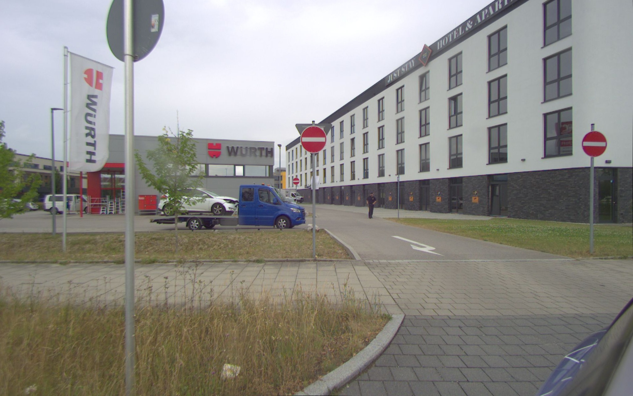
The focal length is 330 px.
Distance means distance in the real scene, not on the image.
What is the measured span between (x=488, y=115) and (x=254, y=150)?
1966 centimetres

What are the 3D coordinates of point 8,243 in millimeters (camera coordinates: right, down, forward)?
(-13905, 2157, 14964)

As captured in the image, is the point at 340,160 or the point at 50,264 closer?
the point at 50,264

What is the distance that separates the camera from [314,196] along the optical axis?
63.6m

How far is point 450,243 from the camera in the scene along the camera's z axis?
30.3 ft

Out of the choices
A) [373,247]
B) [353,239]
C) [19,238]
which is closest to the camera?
[373,247]

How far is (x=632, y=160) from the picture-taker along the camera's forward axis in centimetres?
1727

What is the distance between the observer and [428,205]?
99.5ft

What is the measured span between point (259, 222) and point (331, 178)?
128ft

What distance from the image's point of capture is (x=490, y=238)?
10.8 meters

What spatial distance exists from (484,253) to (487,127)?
19076 mm

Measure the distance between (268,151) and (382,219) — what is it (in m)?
14.9

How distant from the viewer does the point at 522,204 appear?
20.7 metres

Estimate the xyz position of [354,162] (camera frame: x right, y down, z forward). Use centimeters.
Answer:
(596, -426, 4594)

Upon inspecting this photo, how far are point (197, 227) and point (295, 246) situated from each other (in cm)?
850

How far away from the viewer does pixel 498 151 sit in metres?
23.2

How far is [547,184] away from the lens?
63.0ft

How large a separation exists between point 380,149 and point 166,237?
28.7 m

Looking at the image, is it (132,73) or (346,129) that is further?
(346,129)

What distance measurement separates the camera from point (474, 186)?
80.8 feet

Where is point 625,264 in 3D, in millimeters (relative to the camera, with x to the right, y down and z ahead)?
(6015, 1290, 6283)

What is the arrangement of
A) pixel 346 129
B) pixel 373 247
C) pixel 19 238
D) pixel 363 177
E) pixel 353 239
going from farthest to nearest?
1. pixel 346 129
2. pixel 363 177
3. pixel 19 238
4. pixel 353 239
5. pixel 373 247
